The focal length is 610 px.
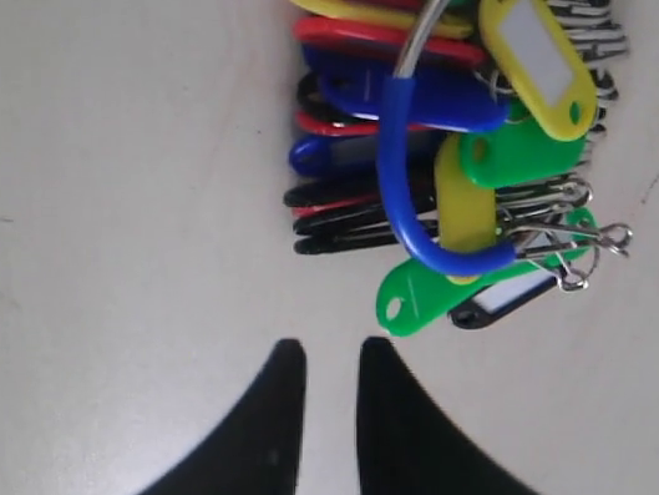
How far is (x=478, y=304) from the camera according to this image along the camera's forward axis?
22.0cm

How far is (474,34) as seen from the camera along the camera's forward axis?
0.143 metres

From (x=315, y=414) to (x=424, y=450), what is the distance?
6.30 inches

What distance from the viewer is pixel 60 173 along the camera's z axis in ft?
0.518

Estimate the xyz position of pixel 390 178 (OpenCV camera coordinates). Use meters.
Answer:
(0.014, -0.016, 0.140)

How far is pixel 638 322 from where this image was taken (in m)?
0.253

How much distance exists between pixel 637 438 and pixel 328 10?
26.9cm

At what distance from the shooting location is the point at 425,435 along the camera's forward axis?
3.29 inches

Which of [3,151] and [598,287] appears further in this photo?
[598,287]

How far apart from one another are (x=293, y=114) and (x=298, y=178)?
0.066 feet

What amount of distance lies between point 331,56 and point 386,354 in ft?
0.246

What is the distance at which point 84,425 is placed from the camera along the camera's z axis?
0.208m

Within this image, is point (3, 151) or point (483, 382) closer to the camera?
point (3, 151)

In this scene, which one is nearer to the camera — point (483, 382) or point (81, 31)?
point (81, 31)

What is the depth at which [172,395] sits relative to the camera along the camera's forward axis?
0.689 ft

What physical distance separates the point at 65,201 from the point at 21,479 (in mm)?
113

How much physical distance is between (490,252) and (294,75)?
0.233ft

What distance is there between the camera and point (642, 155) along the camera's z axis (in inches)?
8.02

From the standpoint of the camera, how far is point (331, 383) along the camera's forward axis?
0.227 metres

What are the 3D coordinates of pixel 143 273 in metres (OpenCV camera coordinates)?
(-0.054, 0.008, 0.180)

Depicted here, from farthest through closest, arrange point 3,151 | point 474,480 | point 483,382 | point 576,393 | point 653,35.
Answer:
point 576,393 > point 483,382 > point 653,35 > point 3,151 > point 474,480

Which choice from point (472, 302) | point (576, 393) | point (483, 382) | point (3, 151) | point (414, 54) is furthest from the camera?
point (576, 393)

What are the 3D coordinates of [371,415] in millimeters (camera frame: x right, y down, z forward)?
(7, 27, 99)
